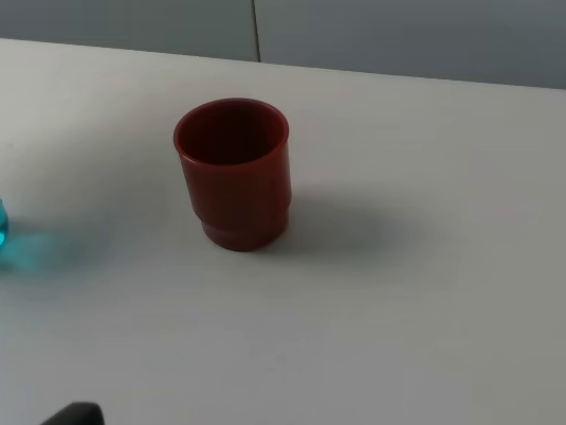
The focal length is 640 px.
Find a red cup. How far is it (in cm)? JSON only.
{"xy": [234, 175], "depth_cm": 39.6}
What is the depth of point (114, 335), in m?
0.41
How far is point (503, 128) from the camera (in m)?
0.55
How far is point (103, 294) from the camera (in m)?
0.43
